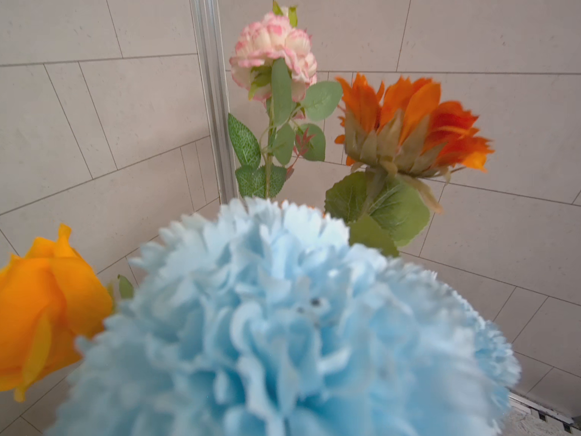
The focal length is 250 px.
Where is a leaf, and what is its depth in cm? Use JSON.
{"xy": [246, 146], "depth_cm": 22.9}
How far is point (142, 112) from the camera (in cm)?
39.2
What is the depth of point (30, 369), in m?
0.105
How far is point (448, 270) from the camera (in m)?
0.430
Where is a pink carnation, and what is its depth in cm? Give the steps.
Pixel: (268, 42)
Opposite edges: (236, 45), (316, 65)
Size in the image = √((316 − 236)² + (65 − 45)²) = 82 px
True size ≈ 7.1 cm
Distance = focal length × true size ÷ size in the image = 250 × 7.1 ÷ 82 = 21.6 cm
